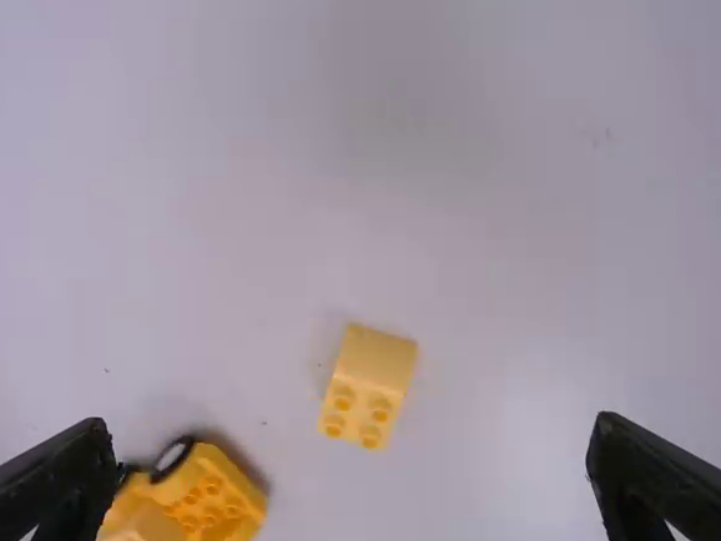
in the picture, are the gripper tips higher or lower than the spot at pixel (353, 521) higher
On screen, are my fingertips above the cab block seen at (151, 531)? yep
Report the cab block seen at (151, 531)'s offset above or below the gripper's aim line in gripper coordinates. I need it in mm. 152 down
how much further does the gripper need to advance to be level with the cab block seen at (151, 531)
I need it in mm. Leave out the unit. 88
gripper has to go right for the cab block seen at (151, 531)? nope
